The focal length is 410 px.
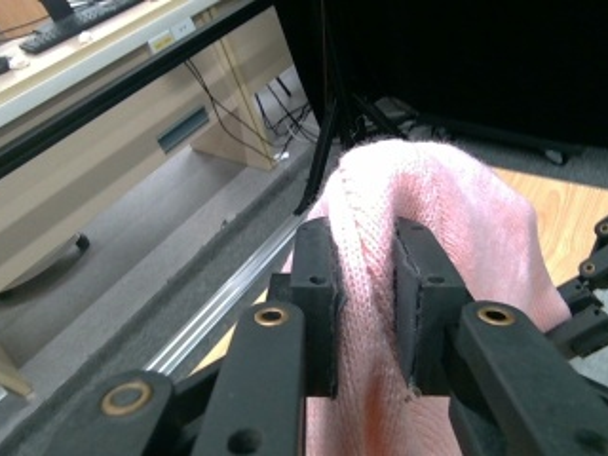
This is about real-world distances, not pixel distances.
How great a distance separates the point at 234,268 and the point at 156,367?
383 millimetres

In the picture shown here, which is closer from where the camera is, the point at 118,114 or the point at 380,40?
the point at 118,114

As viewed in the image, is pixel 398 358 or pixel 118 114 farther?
pixel 118 114

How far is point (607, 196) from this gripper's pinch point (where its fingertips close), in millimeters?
496

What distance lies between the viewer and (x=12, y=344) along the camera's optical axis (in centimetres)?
144.3

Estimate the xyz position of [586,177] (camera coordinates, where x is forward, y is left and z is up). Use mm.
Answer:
(1246, -878, 157)

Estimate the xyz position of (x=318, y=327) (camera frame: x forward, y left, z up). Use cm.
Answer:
(7.8, -0.3, -1.9)

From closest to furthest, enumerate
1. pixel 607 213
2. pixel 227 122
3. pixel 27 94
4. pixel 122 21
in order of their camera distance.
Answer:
pixel 607 213, pixel 27 94, pixel 122 21, pixel 227 122

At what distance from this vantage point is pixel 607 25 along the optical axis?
1.00 m

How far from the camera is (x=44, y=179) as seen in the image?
1.15 metres

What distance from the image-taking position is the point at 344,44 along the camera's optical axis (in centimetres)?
139.1

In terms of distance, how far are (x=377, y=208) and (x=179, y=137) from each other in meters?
1.44

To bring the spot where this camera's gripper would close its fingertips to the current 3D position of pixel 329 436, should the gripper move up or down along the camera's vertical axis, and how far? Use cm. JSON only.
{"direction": "down", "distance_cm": 3.6}

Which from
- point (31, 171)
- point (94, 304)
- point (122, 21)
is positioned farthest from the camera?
point (94, 304)

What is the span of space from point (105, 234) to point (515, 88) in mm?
1643

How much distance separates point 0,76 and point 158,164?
465 mm

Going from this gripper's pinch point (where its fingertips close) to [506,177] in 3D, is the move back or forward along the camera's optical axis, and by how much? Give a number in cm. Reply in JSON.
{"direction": "forward", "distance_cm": 42.2}

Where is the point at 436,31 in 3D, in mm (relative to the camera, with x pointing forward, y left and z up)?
(1313, -427, 636)

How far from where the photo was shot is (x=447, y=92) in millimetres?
1456

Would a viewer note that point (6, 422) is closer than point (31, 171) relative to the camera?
No

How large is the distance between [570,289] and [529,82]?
1.26 metres

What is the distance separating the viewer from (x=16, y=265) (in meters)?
1.16

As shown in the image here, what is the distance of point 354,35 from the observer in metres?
1.55

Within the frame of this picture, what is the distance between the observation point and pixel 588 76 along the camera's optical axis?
3.638 feet

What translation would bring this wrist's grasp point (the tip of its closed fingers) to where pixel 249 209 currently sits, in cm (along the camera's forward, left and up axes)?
(149.5, 22.2, 7.7)

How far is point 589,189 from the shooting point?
483 mm

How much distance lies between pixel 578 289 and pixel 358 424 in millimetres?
176
